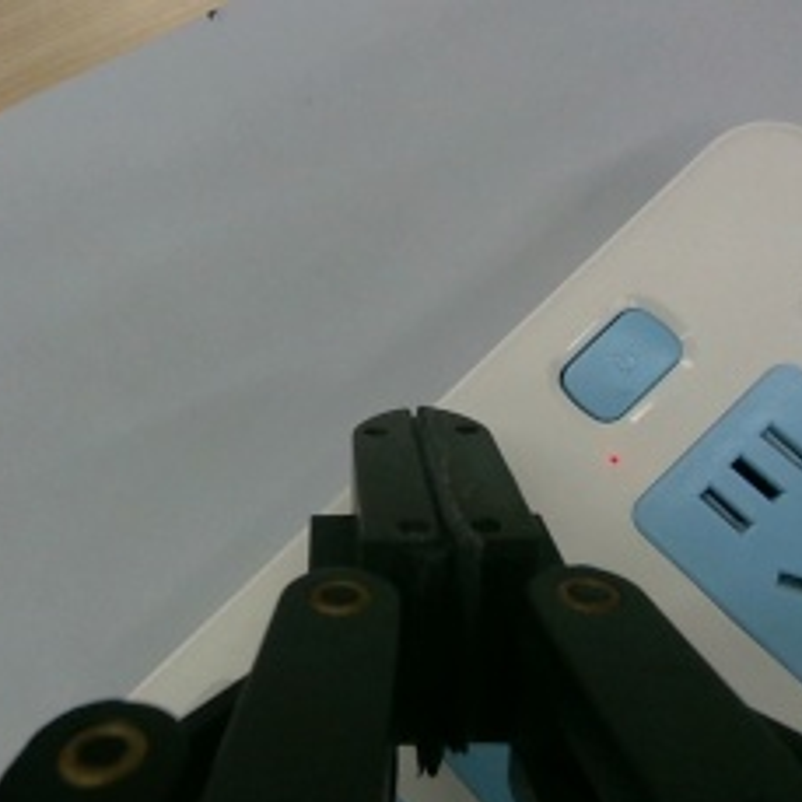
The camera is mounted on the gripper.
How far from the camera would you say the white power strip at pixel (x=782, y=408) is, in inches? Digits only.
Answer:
4.3
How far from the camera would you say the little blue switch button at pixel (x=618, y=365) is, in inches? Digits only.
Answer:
4.5
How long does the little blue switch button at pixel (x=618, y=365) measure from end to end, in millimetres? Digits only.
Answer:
17
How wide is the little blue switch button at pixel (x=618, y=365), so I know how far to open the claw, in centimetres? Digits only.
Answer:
1.1
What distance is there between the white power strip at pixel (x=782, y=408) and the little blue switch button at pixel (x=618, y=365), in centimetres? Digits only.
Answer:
2.4
